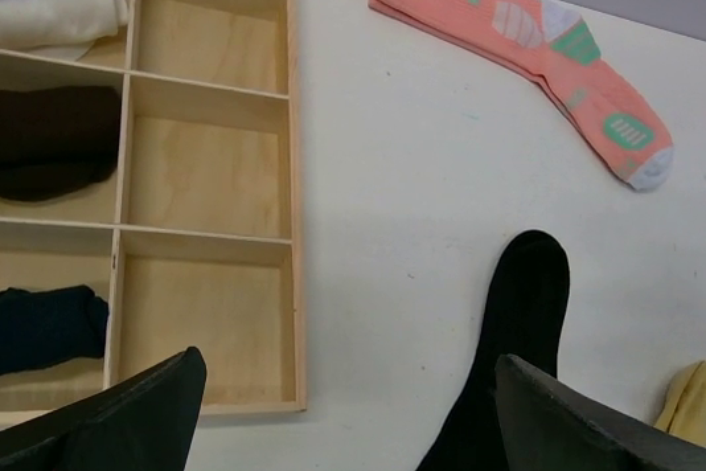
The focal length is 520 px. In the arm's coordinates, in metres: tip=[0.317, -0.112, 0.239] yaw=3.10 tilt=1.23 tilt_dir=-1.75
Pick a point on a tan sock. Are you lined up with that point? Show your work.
Tan sock: at (692, 392)
Going straight down, the gripper lands at: (241, 425)
Error right in the picture ≈ 0.390 m
Error up in the picture ≈ 0.040 m
Picture right, in the arm's axes = (cos(yaw), sin(yaw)) = (cos(3.10), sin(3.10)) = (-0.999, 0.042)
Picture up, in the arm's axes = (-sin(yaw), cos(yaw)) = (-0.042, -0.999)
Move = error right · picture right + error up · picture up = 0.390 · (-0.999, 0.042) + 0.040 · (-0.042, -0.999) = (-0.391, -0.024) m
New position = tip + move = (0.317, -0.112) + (-0.391, -0.024) = (-0.074, -0.136) m
Length of the move = √((-0.391)² + (-0.024)²) = 0.392 m
Lined up (within 0.02 m)? 0.392 ≥ 0.02, so no
